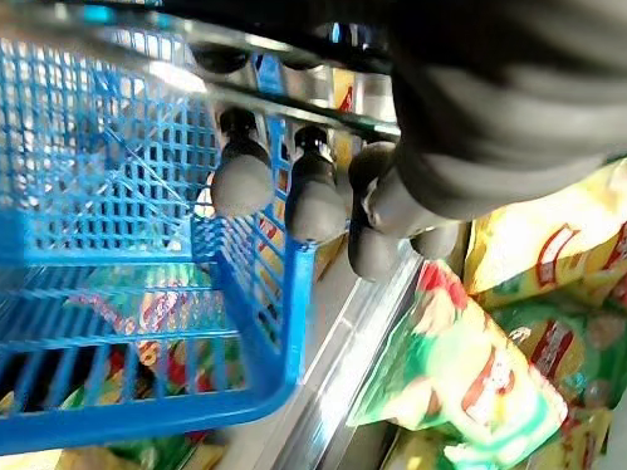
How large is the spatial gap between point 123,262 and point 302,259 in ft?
0.769

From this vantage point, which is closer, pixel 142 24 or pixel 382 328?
pixel 142 24

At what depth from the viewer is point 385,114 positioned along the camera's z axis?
11.9 cm

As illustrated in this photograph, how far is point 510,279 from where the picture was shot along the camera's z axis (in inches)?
18.00

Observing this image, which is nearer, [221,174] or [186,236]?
[221,174]

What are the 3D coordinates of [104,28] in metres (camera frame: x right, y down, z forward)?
(-0.043, -0.042, 0.082)

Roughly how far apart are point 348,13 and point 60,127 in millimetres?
355

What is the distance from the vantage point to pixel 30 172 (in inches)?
13.30

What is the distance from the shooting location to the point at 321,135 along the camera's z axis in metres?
0.133

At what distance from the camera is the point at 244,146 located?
117 mm

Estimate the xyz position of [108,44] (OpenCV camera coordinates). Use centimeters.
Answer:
(-4.5, -4.2, 8.8)

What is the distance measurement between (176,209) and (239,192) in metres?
0.295

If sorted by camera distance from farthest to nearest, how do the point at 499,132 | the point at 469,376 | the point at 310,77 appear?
the point at 469,376 → the point at 310,77 → the point at 499,132

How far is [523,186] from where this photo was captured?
73 millimetres

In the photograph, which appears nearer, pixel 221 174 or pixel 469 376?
pixel 221 174

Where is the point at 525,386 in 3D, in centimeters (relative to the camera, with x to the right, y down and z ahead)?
(18.1, 12.9, 33.4)

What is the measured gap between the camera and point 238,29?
8.5 cm

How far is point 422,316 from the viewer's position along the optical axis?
0.342 meters

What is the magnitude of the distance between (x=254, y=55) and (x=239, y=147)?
0.025 metres

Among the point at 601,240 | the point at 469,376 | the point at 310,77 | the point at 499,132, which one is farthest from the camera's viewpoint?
the point at 601,240

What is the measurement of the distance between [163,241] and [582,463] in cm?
49.4

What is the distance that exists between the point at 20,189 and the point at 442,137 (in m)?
0.375

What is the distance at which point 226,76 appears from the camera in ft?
0.337
